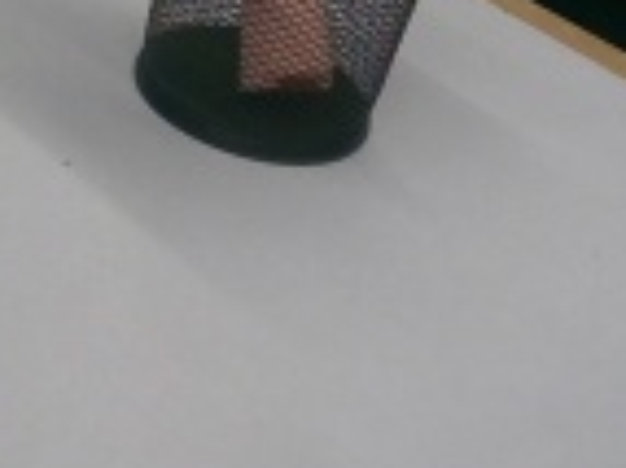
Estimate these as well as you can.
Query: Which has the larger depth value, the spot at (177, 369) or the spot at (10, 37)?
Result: That would be the spot at (10, 37).
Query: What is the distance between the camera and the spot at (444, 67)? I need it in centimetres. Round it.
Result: Close to 40 centimetres.
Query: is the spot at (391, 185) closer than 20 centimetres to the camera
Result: no
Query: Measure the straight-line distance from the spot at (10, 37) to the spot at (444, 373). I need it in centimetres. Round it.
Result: Estimated: 18 centimetres.
